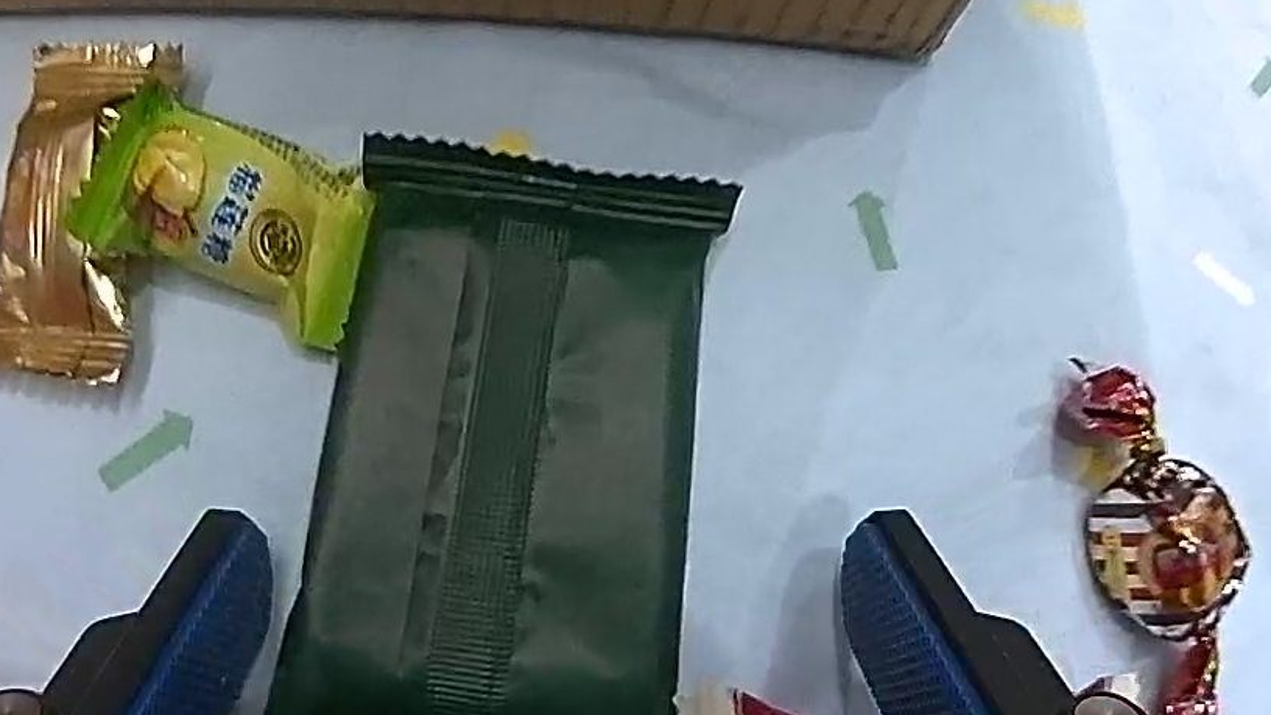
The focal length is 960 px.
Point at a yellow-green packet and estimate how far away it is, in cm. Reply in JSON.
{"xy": [192, 189], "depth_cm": 12.3}
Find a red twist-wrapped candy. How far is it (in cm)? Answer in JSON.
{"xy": [1168, 553], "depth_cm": 11.1}
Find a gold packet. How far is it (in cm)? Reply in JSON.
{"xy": [53, 315], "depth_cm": 12.4}
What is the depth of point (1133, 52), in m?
0.168
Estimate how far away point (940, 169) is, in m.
0.152
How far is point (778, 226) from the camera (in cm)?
14.5
